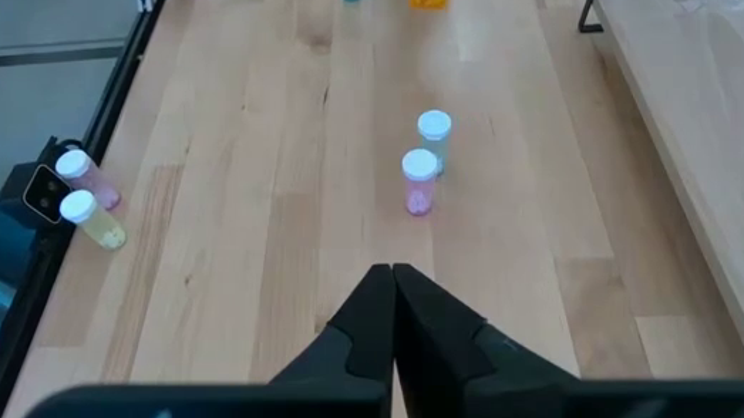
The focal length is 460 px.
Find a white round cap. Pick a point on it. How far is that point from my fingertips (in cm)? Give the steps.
Where the fingertips would meet: at (397, 281), depth ≈ 10.9 cm
White round cap: at (80, 204), depth ≈ 36.7 cm
Ahead = object depth − fingertip depth = 36.7 − 10.9 = 25.8 cm
Right of the fingertips ≈ -23.1 cm
Down from the fingertips ≈ -1.8 cm
Distance = √(ahead² + right² + down²) = √(25.8² + (-23.1)² + (-1.8)²) = 34.7 cm
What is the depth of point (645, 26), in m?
0.430
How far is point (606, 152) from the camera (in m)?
0.411
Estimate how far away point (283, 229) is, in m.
0.404
